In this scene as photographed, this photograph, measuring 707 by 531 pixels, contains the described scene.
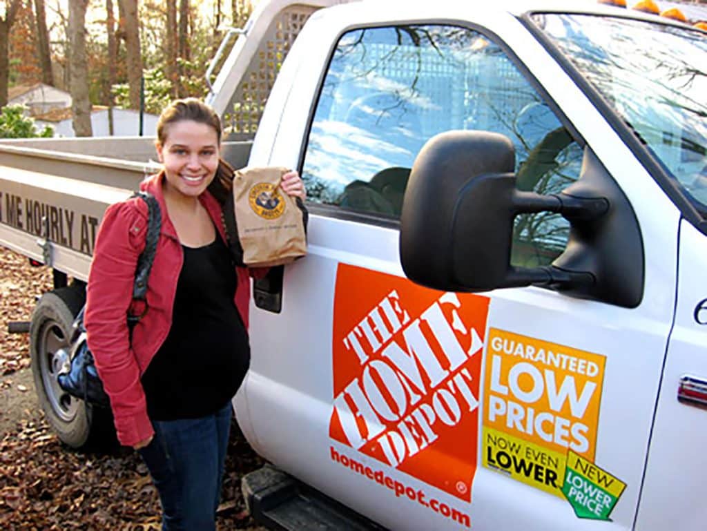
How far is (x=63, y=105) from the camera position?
4153 centimetres

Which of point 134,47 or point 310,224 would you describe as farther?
point 134,47

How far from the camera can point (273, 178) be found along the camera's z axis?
253 cm

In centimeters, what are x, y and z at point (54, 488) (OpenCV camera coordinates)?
(-148, 110, 387)

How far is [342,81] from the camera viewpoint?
2695mm

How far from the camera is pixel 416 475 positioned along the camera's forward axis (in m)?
2.27

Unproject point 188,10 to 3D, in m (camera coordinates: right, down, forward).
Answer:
(-6.88, -10.67, 32.62)

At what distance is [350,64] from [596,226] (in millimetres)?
1218

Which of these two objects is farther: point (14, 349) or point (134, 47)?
point (134, 47)

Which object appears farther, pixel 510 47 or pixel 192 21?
pixel 192 21

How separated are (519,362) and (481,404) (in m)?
0.17

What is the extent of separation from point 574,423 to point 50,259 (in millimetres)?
3169

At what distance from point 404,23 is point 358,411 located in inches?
48.8

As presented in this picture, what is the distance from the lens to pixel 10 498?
375cm

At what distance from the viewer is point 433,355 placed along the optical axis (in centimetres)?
218

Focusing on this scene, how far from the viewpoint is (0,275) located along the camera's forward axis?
328 inches

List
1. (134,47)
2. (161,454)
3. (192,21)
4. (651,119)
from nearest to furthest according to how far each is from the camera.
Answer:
(651,119), (161,454), (134,47), (192,21)

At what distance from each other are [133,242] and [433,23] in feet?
3.64

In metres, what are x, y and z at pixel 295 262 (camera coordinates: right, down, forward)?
(-0.19, -0.01, 2.63)

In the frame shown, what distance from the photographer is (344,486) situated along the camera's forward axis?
2.56 meters

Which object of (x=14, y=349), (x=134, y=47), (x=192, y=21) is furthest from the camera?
(x=192, y=21)

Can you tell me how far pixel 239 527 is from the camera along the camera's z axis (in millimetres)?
3467

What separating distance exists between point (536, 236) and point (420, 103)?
0.64 meters
